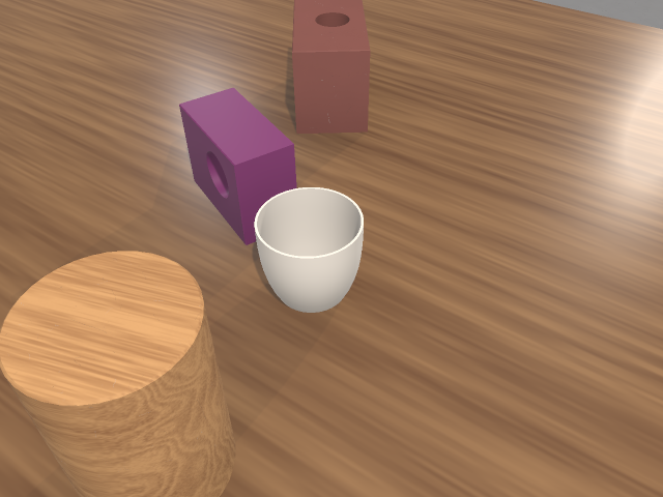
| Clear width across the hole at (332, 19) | 0.8 in |
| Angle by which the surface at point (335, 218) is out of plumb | 4° |
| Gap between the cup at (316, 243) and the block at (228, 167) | 0.7 in |
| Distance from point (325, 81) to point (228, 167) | 4.1 in |
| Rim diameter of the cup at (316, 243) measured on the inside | 1.7 in |
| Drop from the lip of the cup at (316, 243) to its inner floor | 1.4 in |
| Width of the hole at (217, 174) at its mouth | 1.0 in |
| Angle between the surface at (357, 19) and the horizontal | 0° |
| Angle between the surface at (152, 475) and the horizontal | 90° |
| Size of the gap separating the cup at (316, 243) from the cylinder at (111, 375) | 2.0 in |
